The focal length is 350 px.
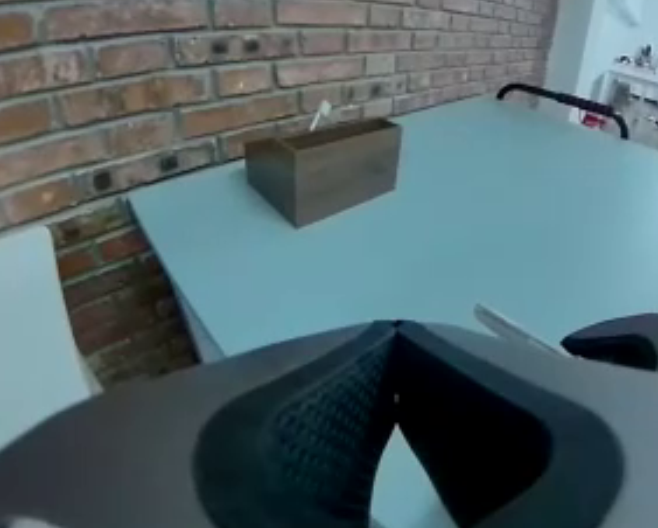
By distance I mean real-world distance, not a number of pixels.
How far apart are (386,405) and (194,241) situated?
39.4cm

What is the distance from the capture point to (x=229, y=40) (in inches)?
19.21

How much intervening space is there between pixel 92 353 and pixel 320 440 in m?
0.719

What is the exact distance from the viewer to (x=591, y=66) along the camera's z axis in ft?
4.930

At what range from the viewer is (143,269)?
2.050 ft

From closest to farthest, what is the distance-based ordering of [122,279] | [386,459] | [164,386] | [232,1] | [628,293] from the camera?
[164,386] → [386,459] → [628,293] → [232,1] → [122,279]

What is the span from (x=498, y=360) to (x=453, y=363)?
1.1 centimetres

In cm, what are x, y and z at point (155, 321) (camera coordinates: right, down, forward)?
(-33.9, 12.3, 70.2)

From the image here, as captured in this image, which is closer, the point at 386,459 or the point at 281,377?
the point at 281,377

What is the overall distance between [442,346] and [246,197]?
1.585 ft

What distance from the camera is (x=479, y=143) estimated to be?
0.727 meters

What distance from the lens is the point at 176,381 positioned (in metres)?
0.086

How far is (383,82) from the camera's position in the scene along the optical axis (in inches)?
30.00

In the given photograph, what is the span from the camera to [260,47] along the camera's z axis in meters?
0.525

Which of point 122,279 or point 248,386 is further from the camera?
point 122,279

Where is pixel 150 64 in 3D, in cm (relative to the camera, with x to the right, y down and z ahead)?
(-27.3, -26.9, 43.8)

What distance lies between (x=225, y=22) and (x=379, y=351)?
22.23 inches

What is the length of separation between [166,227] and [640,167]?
102.2 centimetres

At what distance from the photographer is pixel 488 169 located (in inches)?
24.77

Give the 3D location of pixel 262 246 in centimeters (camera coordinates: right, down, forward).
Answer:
(-8.3, -2.0, 45.2)

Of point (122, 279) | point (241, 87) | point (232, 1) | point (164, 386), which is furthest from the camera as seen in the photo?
point (122, 279)

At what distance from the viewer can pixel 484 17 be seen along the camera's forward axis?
88.8 centimetres
